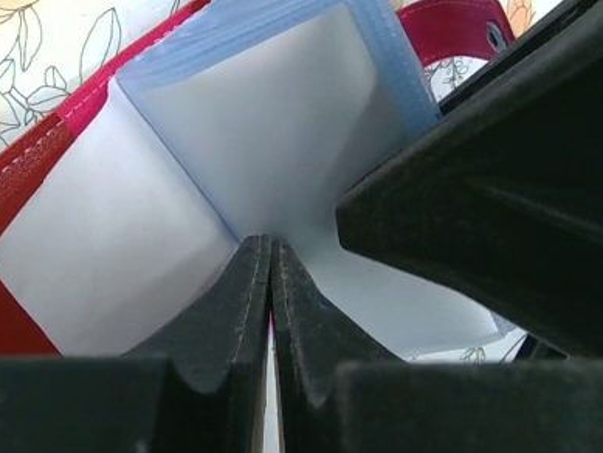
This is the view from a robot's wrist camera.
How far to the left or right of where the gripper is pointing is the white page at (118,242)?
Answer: 1.3 inches to the left
